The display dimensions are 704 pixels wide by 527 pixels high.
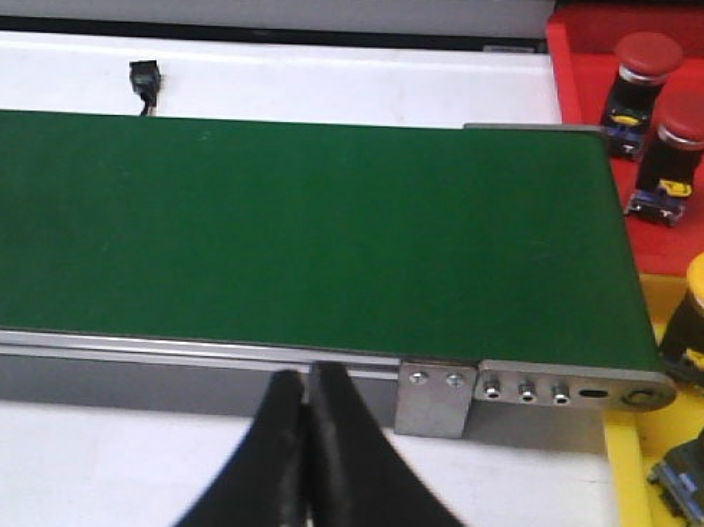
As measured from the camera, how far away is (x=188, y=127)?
398 mm

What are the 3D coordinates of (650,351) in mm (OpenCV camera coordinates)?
(126, 37, 314)

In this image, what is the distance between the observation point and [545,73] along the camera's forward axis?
0.538 meters

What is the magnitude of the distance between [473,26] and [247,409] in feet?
1.148

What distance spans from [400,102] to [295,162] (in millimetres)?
163

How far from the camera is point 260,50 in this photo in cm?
55.5

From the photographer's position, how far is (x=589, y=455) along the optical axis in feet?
1.170

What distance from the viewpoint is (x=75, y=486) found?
13.55 inches

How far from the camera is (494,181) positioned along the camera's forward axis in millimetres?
375

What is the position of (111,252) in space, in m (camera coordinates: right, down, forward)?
(-0.119, -0.006, 0.343)

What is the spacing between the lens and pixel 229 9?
549 mm

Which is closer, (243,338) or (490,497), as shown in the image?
(243,338)

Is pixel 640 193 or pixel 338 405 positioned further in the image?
pixel 640 193

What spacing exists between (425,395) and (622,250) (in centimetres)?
11.8

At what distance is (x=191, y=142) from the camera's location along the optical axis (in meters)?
0.390

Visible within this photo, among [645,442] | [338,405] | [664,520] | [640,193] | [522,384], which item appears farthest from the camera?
[640,193]

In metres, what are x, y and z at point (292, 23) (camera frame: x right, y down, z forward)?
(-0.048, -0.192, 0.557)

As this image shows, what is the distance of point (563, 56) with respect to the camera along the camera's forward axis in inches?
19.74

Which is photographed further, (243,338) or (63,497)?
(63,497)

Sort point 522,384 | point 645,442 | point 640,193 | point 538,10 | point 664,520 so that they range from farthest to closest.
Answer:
1. point 538,10
2. point 640,193
3. point 645,442
4. point 664,520
5. point 522,384

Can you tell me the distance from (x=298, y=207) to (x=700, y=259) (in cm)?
18.9

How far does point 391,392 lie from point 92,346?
13.8 centimetres

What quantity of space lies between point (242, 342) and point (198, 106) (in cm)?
25.8
